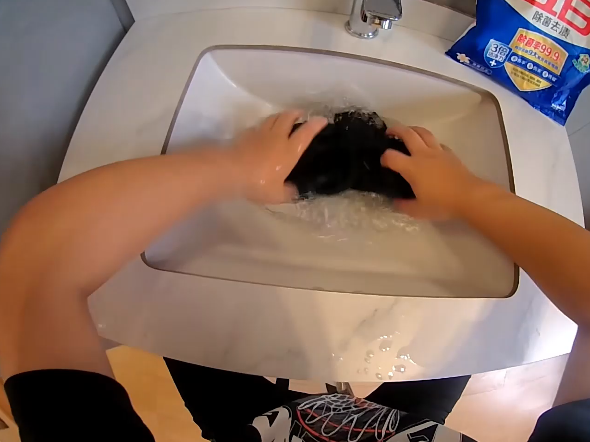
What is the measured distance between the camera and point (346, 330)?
253 mm

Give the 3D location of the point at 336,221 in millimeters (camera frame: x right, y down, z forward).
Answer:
(58, 0, 399)

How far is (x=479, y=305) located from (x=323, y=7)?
18.34 inches

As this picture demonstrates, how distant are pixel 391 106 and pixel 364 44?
0.392ft

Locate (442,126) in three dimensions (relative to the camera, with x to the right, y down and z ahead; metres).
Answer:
(0.238, -0.157, 0.404)

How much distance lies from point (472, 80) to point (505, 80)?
0.189ft

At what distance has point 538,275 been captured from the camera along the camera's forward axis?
0.678 feet

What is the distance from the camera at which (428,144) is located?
32.8cm

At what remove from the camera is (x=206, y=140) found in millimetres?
388

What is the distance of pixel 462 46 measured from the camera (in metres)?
0.303

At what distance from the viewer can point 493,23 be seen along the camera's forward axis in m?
0.237

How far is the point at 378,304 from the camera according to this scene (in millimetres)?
260

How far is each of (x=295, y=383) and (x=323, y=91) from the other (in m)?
0.611

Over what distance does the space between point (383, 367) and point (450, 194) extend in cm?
20.7

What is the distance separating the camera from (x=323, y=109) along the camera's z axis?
428 mm

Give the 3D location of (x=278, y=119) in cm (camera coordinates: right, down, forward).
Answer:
(-2.3, -13.0, 35.0)

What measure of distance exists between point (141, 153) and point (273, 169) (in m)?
0.159

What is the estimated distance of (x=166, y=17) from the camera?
1.163 ft
